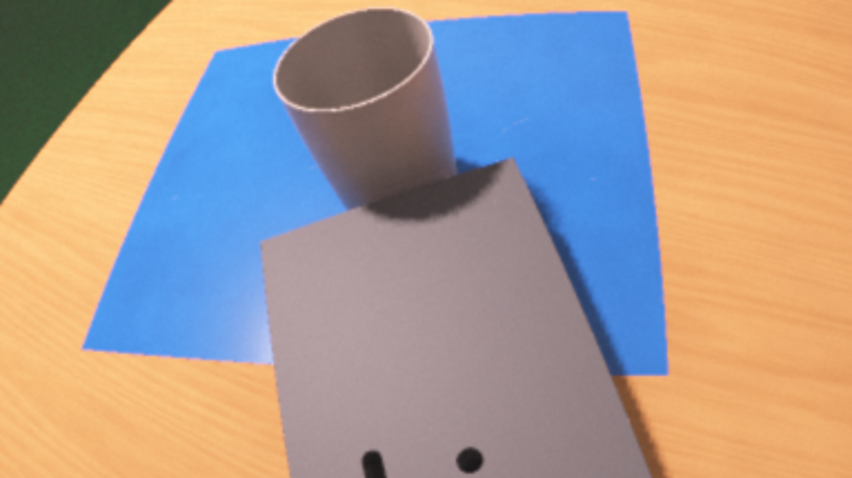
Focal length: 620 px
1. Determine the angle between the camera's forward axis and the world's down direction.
About 37°.
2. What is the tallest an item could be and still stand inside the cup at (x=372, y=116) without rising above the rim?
About 0.108 meters.
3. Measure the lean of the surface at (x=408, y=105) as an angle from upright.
About 1°.
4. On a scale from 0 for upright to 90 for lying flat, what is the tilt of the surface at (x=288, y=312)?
About 90°.
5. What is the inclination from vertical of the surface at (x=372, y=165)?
About 3°.
